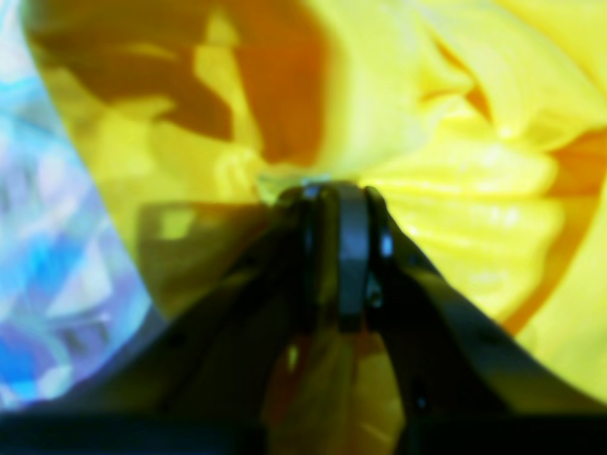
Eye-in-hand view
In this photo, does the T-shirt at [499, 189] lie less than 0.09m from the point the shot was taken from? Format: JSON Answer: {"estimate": false}
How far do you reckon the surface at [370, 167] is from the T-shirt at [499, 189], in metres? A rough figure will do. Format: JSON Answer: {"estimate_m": 0.05}
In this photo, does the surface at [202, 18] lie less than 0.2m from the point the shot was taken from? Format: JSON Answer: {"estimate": true}
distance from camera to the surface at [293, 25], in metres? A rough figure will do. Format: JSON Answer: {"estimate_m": 0.12}
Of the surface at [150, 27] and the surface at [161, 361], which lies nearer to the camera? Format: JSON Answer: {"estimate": "surface at [161, 361]"}
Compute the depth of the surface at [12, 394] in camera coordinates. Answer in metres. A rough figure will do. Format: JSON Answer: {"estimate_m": 0.11}
